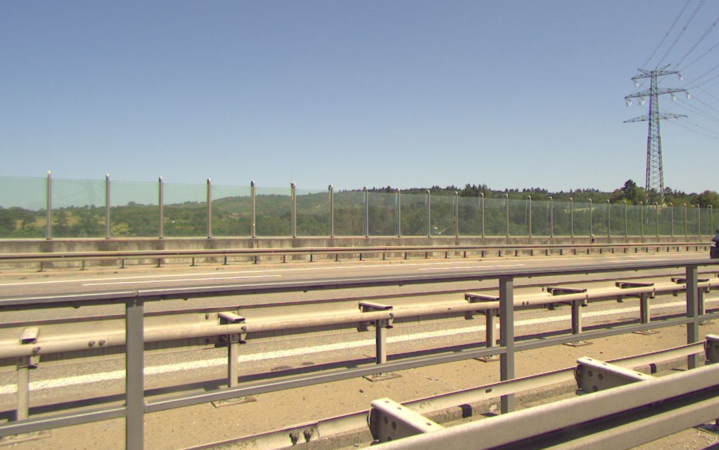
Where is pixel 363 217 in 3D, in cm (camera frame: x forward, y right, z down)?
(2725, 21, -37)

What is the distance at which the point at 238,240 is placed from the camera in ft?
77.6

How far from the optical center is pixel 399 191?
2812cm

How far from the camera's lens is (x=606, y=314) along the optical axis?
7807 millimetres

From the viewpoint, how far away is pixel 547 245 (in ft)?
111

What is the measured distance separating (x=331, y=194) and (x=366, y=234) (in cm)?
272

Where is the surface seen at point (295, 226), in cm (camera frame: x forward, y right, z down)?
(2507, -304, 7)

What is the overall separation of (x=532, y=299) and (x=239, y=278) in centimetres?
1125

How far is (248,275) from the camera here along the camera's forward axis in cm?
1617

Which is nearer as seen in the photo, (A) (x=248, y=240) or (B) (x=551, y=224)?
(A) (x=248, y=240)

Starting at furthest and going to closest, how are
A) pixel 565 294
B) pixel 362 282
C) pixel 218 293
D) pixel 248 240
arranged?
1. pixel 248 240
2. pixel 362 282
3. pixel 218 293
4. pixel 565 294

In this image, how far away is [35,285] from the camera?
1388 centimetres

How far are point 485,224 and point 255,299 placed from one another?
2302 centimetres

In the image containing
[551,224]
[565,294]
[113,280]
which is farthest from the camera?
[551,224]

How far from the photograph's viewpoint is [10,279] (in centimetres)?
1584

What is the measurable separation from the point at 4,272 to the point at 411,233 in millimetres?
18185

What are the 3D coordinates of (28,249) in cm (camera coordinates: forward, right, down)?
(1868, -1162, 83)

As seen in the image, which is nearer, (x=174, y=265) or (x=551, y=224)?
(x=174, y=265)

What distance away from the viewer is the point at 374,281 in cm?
1420

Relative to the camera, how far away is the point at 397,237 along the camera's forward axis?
1103 inches

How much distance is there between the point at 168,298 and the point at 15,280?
292 inches

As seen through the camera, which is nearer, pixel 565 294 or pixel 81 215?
pixel 565 294

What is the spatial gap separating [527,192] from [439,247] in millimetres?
7974
